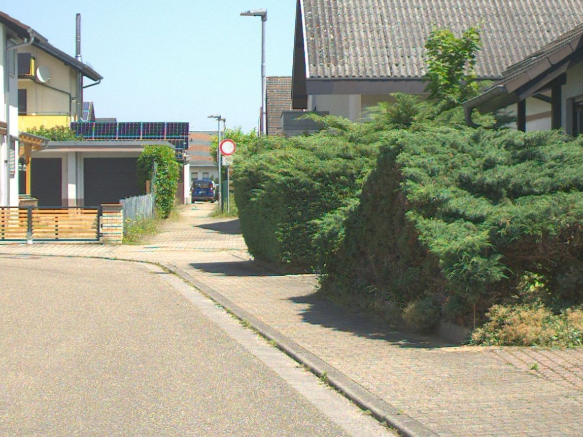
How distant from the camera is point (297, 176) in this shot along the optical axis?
26251 millimetres

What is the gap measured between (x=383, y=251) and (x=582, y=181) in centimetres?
260

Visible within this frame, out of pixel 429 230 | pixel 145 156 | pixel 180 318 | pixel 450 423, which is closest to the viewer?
pixel 450 423

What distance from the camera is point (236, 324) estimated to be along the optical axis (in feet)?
60.9

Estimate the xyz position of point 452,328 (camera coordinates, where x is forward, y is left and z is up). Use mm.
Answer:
(16408, -1518, -1029)

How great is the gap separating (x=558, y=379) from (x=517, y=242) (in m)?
2.46

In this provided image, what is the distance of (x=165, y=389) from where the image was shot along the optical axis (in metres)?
12.6

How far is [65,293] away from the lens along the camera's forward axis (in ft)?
73.8

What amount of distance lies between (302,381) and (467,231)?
127 inches

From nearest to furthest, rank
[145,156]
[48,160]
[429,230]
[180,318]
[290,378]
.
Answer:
1. [290,378]
2. [429,230]
3. [180,318]
4. [48,160]
5. [145,156]

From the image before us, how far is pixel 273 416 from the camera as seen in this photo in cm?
1128

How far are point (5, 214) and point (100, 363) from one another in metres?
25.4

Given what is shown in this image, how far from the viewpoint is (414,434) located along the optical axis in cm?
1054

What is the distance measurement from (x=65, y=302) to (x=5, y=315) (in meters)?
1.64

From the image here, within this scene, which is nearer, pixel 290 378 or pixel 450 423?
pixel 450 423

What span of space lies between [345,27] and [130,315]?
2759 centimetres

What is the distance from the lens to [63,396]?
1220cm

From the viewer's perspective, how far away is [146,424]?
1081 cm

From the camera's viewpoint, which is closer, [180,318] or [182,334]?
[182,334]

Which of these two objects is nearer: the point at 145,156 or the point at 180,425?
the point at 180,425

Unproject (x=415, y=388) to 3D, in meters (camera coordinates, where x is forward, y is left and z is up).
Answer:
(12.73, -0.91, -1.24)

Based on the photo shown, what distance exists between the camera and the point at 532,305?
15417 millimetres

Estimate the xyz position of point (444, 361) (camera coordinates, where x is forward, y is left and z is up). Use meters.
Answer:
(14.44, -1.27, -1.18)
